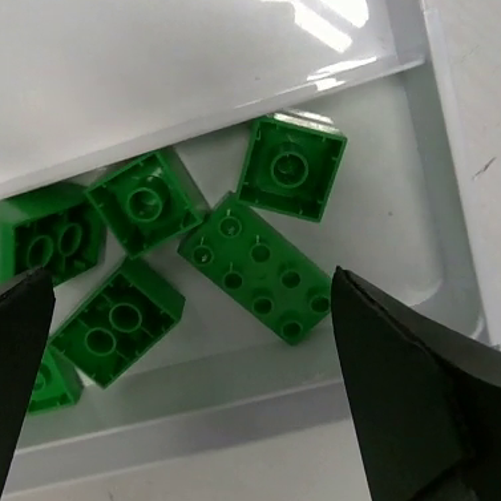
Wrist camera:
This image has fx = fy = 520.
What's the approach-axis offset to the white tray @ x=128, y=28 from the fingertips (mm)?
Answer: 93mm
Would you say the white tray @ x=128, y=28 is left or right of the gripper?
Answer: left
